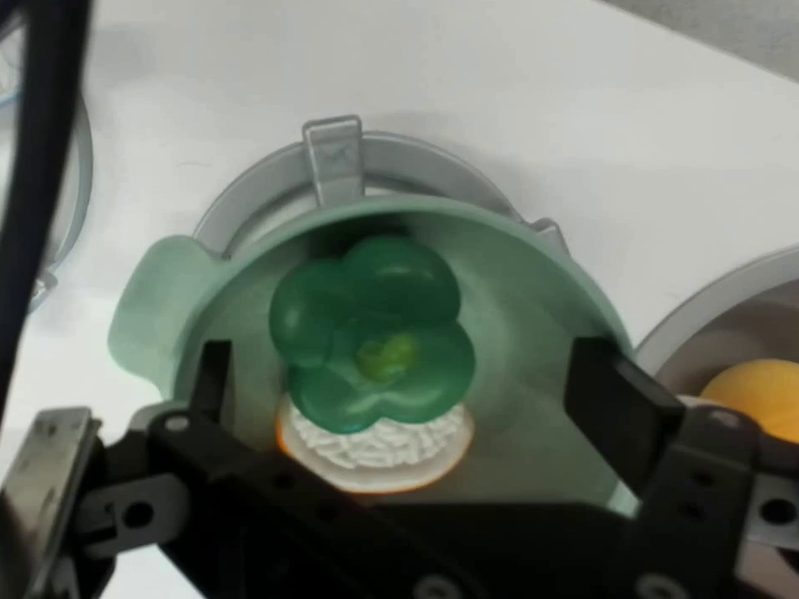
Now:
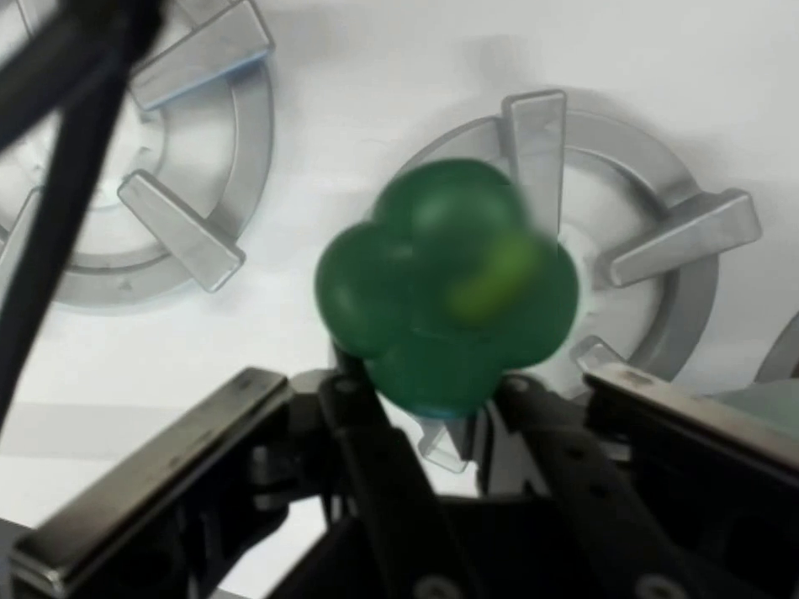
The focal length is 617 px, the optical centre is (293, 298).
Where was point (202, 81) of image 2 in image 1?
out of view
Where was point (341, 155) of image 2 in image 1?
[161, 177]
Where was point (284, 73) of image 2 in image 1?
[98, 93]
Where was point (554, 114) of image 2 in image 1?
[349, 140]
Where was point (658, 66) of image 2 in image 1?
[476, 90]
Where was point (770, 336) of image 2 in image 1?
hidden
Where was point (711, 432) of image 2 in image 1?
on the gripper
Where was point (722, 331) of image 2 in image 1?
hidden
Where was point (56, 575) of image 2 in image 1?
on the gripper
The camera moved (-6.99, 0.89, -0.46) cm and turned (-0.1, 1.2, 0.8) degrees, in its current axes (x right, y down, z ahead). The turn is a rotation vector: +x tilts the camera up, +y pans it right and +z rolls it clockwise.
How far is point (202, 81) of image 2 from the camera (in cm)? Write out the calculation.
Same point in image 1: out of view, so can't triangulate
Depth ≈ 19.7 cm
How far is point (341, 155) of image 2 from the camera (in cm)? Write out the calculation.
Same point in image 1: (161, 177)
Lens distortion: small
Without the rotation = (161, 177) rotated by (0.1, -1.2, -0.8) degrees = (146, 177)
Shift in x = 146 - 341 = -195 px
Pixels from centre = 146 - 293 = -147 px
Depth = (focal length · move right - pixels from centre · move ahead) / shift = (617 · (-6.99) - (-147) · (-0.46)) / (-195) = (-4312.83 - 67.62) / (-195) = -4380.45 / (-195) = 22.5 cm
